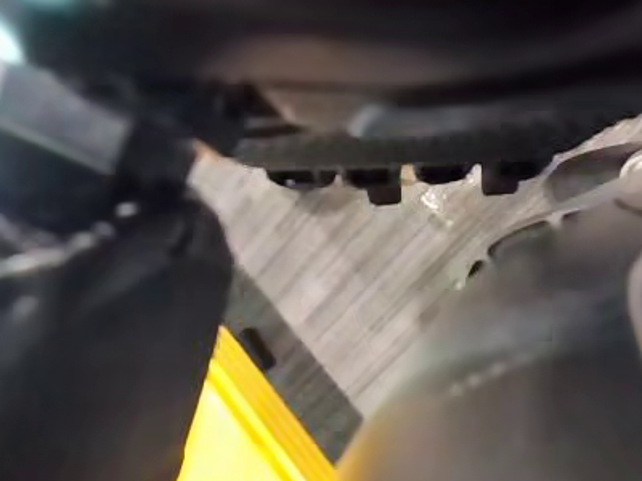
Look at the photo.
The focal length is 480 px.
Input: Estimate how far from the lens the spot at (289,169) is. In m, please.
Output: 0.087 m
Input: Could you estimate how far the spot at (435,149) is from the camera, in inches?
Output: 2.8 in
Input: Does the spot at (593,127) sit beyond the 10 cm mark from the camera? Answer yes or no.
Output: no
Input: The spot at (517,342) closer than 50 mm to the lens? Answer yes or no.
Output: no
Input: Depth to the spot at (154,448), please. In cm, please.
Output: 6.0 cm
